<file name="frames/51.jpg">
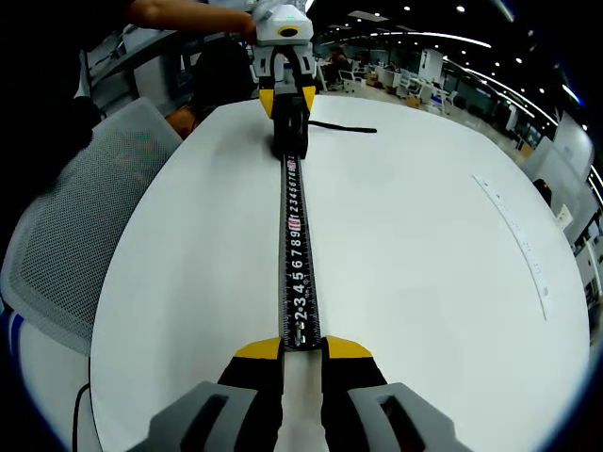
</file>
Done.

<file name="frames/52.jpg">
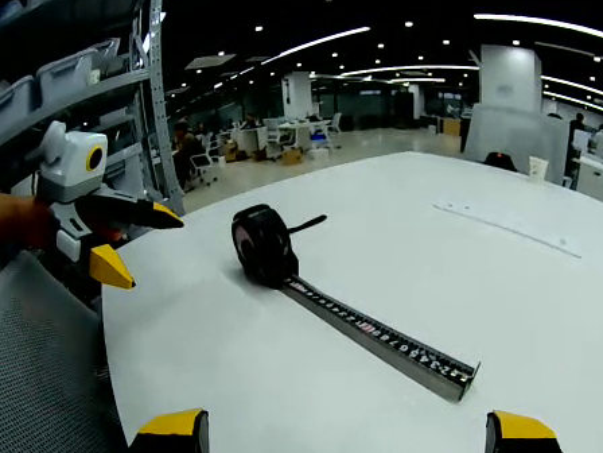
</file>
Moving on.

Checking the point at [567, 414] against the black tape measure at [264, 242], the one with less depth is the point at [567, 414].
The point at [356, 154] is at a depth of 456 cm.
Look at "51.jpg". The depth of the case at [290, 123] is 22 cm.
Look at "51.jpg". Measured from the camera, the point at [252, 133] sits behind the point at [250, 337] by 19 cm.
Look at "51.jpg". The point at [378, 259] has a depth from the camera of 17 cm.
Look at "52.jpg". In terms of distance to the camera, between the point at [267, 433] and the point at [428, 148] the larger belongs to the point at [428, 148].
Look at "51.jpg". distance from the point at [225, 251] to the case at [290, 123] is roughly 17 cm
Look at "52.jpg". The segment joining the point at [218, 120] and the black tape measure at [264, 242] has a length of 658 cm.
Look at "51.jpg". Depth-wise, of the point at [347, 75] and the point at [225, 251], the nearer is the point at [225, 251].
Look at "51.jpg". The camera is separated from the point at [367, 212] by 20 cm.
